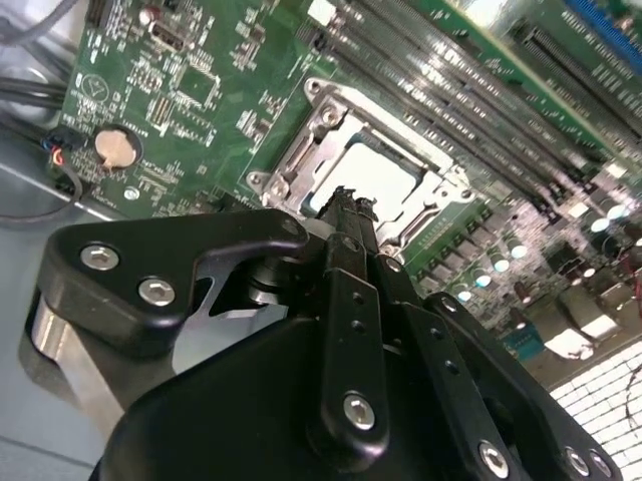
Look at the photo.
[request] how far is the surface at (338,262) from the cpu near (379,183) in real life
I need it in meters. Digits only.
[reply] 0.094
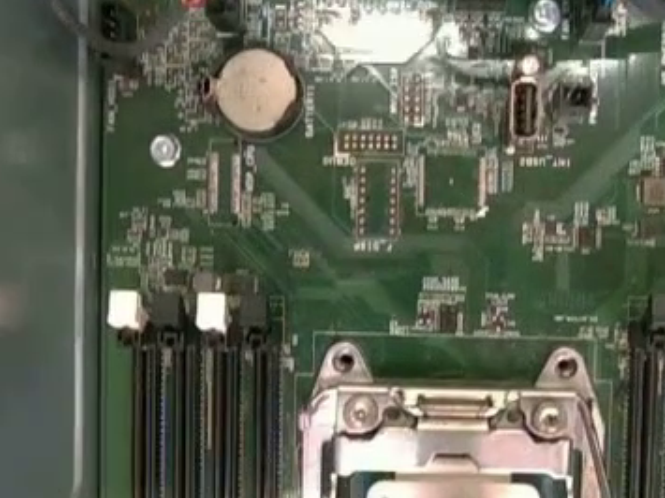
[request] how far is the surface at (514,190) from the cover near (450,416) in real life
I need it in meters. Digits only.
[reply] 0.059
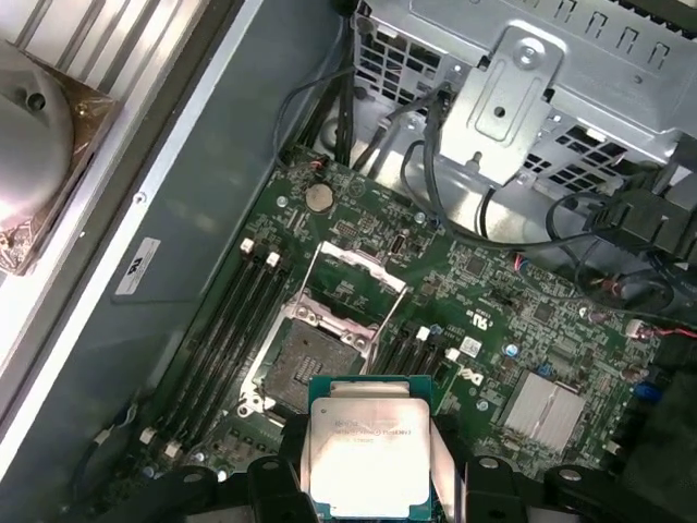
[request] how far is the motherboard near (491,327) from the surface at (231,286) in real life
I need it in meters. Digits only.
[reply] 0.189
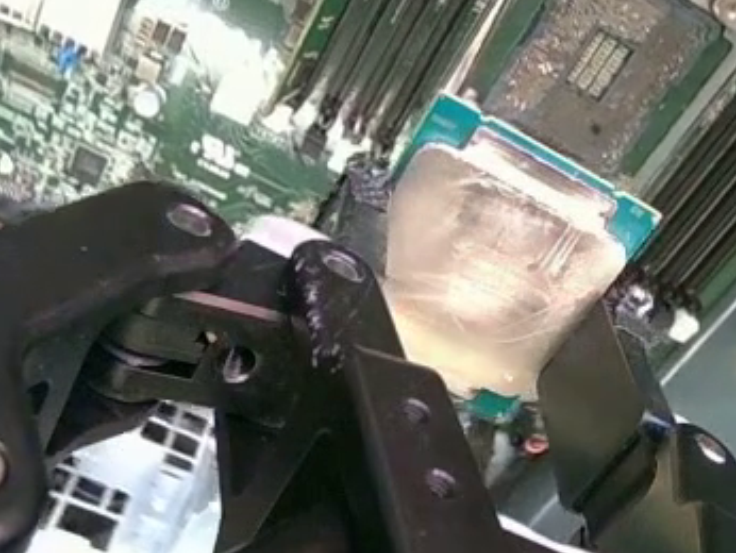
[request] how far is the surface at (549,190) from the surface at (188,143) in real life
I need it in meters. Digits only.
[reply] 0.178
